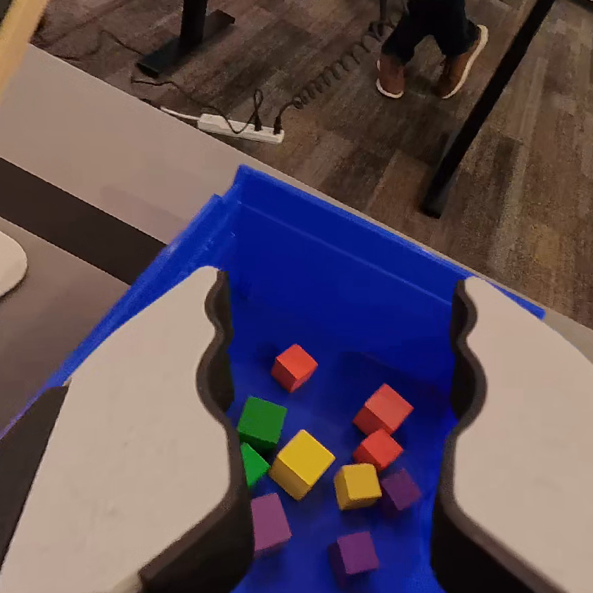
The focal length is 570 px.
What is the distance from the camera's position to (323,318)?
40.9cm

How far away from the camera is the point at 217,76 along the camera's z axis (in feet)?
6.763

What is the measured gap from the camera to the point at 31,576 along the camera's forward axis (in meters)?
0.066

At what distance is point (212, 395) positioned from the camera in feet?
0.312

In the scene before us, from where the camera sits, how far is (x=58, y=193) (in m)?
0.442

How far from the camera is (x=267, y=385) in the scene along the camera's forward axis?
378 millimetres

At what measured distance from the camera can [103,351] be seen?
0.103 metres
